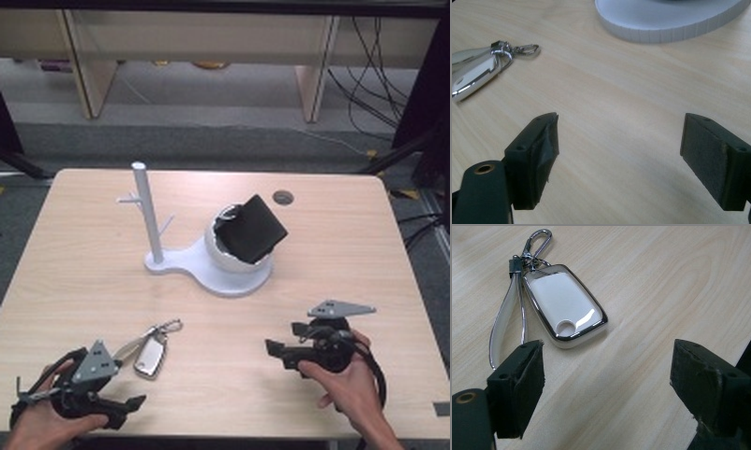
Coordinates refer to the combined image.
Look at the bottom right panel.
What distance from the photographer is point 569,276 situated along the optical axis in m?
0.154

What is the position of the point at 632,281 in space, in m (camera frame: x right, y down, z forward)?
(0.025, -0.047, 0.170)

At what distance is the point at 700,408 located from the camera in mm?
76

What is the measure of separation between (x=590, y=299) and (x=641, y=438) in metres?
0.097

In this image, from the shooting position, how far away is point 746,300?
16.8cm

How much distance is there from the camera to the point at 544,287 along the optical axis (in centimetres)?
14.6

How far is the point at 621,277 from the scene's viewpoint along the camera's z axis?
0.561ft

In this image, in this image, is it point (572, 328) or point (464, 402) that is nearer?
point (464, 402)

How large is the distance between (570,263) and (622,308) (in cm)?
6.1

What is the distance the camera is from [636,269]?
0.176 m

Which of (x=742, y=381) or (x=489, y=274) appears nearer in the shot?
(x=742, y=381)

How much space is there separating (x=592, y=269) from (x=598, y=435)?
0.128 m

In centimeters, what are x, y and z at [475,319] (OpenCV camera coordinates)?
(-9.4, -1.4, 14.7)

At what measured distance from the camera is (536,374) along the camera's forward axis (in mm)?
85

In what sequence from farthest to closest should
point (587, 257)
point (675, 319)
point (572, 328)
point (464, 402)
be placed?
point (587, 257) > point (675, 319) > point (572, 328) > point (464, 402)

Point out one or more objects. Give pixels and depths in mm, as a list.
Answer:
- glossy white key fob [564,305]: 141 mm

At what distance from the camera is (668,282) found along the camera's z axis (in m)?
0.171

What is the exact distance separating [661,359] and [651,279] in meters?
0.070
